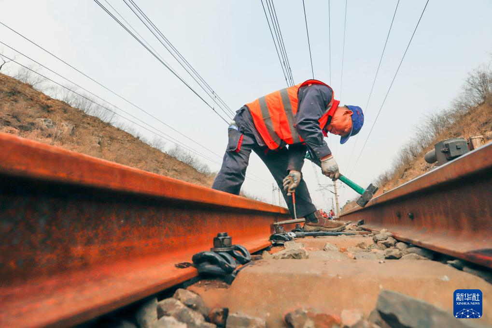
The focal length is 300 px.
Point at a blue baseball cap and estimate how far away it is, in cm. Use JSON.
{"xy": [355, 123], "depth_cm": 202.8}
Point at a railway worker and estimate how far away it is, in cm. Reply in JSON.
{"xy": [290, 143], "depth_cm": 181.3}
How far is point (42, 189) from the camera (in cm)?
66.0
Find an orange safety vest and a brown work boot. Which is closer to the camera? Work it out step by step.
Orange safety vest: at (284, 114), depth ~ 177.8 cm
Brown work boot: at (323, 224), depth ~ 202.9 cm
Depths: 177.8 < 202.9
Closer: orange safety vest
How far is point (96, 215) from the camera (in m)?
0.736
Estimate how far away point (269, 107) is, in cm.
177.0
